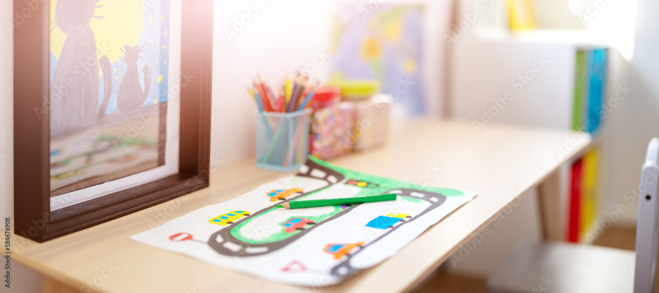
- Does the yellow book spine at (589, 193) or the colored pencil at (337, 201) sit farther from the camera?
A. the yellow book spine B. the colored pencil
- A
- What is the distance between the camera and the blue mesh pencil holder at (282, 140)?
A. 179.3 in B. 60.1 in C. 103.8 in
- B
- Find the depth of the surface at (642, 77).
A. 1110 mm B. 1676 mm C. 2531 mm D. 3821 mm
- C
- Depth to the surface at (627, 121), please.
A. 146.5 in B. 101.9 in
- B
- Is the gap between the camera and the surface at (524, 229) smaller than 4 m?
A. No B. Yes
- B
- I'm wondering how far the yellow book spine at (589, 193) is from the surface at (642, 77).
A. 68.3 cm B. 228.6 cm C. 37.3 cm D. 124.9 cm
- C
